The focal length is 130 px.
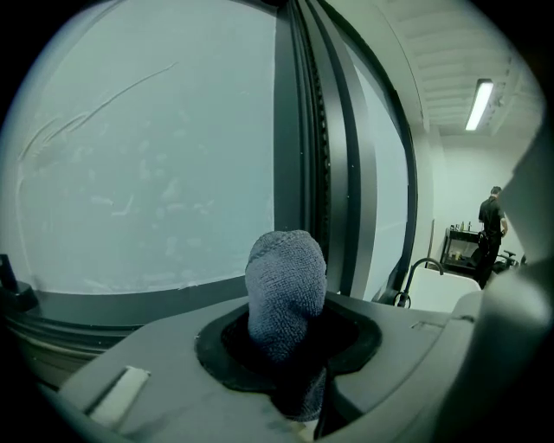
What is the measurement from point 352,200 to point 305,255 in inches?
3.63

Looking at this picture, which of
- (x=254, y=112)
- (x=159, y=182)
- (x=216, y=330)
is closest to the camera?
(x=216, y=330)

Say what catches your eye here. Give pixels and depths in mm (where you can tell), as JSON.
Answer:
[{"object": "person", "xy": [492, 221]}, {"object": "blue-grey cloth", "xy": [286, 296], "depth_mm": 60}]

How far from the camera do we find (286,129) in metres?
0.139

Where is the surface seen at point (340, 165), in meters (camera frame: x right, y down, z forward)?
(0.059, -0.054, 0.112)

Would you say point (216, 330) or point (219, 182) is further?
point (219, 182)

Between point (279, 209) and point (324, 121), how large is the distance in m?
0.110

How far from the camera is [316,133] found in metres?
0.109

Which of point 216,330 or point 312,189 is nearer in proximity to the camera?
point 216,330

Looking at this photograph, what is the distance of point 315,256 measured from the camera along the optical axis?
2.79 inches

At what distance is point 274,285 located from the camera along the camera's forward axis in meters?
0.063

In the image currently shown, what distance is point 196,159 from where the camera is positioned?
4.58 inches

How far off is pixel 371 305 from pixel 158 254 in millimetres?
183

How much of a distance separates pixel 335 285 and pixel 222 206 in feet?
0.498

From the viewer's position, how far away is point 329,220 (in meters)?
0.112

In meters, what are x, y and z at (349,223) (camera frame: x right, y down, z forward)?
(0.073, 0.001, 0.127)

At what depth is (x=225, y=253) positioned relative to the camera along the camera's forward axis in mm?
145

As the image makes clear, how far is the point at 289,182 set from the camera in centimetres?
14.4
